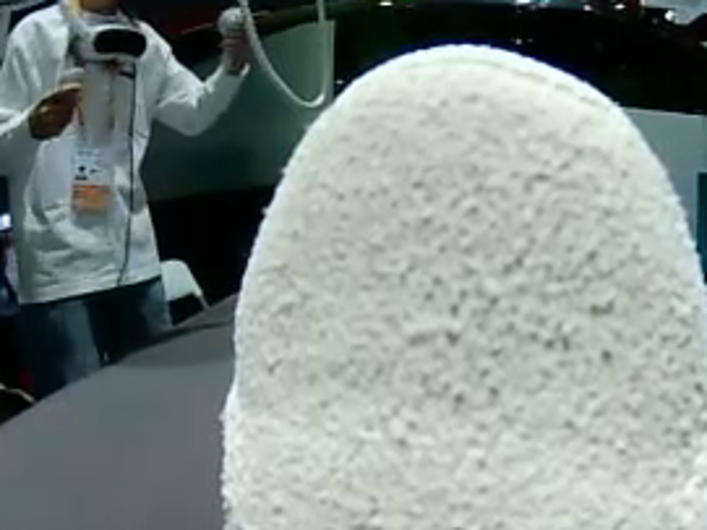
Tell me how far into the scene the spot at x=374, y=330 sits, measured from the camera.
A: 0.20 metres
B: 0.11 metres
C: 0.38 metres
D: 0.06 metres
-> D
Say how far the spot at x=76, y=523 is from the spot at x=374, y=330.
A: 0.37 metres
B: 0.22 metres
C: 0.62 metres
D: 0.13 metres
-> B
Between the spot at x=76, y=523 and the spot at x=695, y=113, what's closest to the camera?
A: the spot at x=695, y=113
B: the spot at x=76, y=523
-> B
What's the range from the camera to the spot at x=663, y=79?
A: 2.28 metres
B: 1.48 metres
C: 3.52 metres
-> A
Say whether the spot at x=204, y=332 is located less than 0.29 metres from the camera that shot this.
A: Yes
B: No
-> B
